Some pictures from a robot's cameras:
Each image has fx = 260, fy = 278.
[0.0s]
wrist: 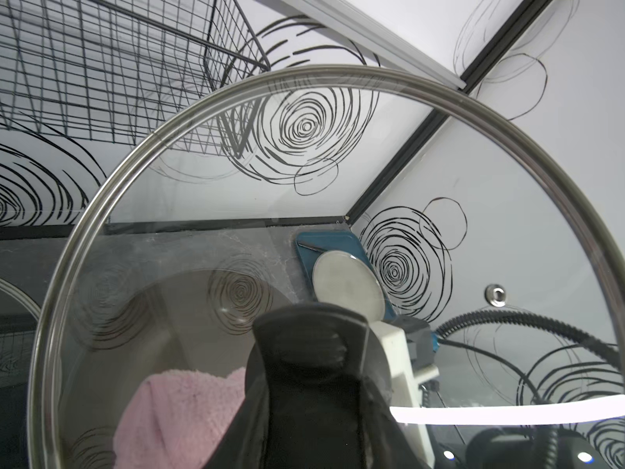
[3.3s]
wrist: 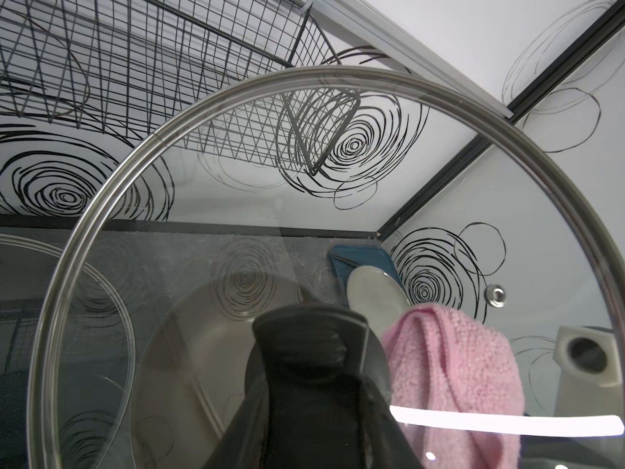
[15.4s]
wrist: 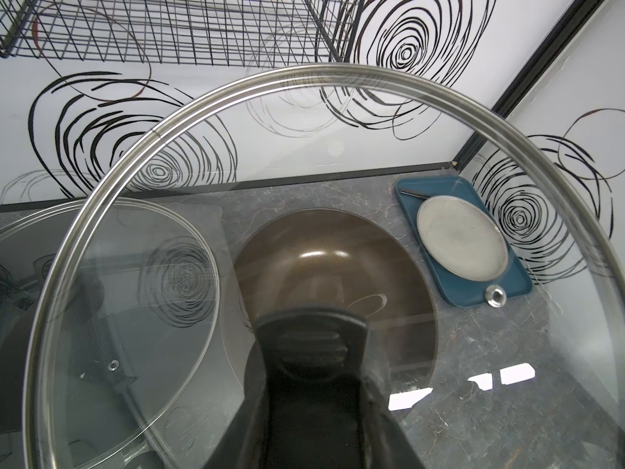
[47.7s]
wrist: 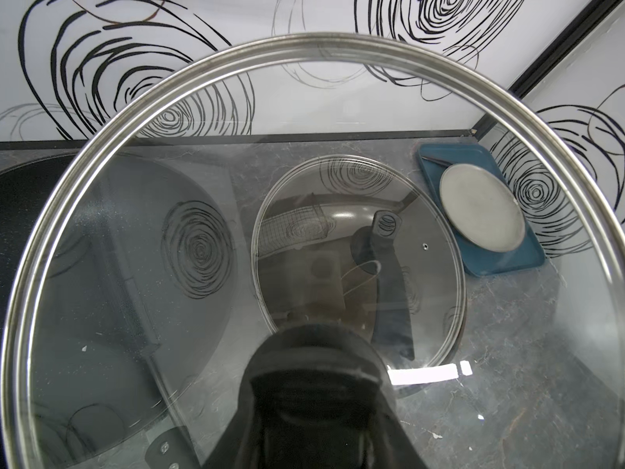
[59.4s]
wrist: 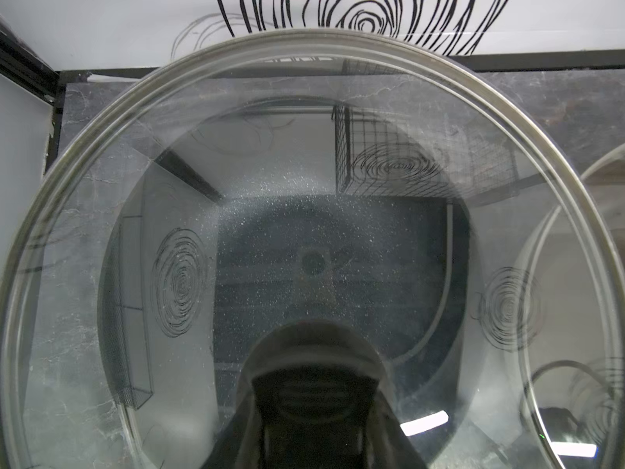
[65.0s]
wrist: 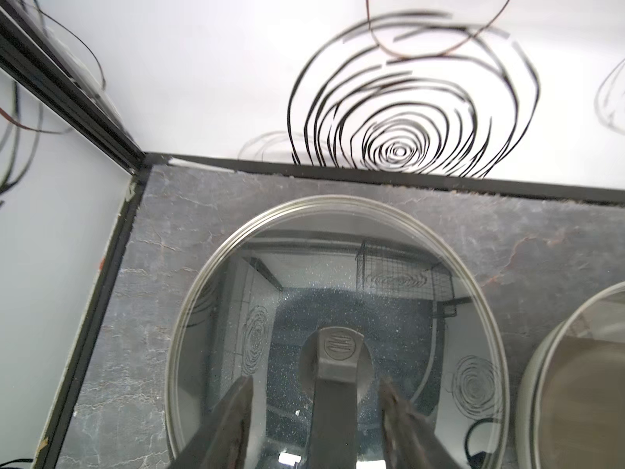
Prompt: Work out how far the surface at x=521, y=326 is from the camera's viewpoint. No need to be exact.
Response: about 33 centimeters

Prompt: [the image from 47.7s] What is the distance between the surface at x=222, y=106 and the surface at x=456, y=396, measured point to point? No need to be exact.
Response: about 60 centimeters

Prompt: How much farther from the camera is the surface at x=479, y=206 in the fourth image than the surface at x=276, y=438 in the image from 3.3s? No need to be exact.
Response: 50 centimeters

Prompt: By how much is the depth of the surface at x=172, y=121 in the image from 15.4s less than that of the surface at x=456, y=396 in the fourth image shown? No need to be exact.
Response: 25 centimeters

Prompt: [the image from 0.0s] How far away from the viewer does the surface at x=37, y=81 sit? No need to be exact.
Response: about 31 centimeters

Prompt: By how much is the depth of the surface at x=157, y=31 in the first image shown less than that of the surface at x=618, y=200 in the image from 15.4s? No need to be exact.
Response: 16 centimeters

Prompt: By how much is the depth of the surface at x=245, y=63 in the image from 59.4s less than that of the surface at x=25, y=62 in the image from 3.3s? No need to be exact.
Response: 16 centimeters

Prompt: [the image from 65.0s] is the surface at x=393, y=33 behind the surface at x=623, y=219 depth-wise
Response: nope

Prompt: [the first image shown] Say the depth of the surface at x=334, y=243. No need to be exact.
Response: about 72 centimeters

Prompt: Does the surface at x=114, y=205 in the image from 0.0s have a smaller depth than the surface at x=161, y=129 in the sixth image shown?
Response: yep

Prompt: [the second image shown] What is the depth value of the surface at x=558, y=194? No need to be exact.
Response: about 14 centimeters

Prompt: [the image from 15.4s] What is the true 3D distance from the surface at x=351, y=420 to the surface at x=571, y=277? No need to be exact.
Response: about 71 centimeters

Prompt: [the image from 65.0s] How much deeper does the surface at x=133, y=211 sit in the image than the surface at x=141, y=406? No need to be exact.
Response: about 10 centimeters

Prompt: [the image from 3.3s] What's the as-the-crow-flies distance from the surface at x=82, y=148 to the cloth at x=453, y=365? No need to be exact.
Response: about 51 centimeters

